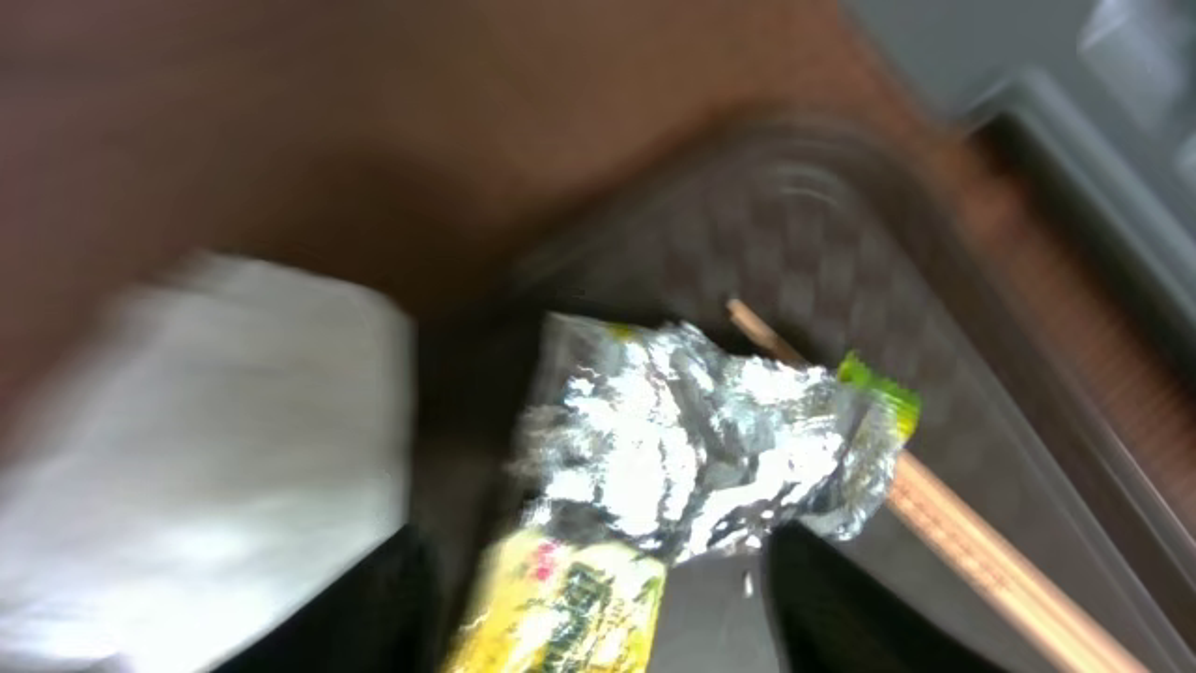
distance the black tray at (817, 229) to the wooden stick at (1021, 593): 12.7 cm
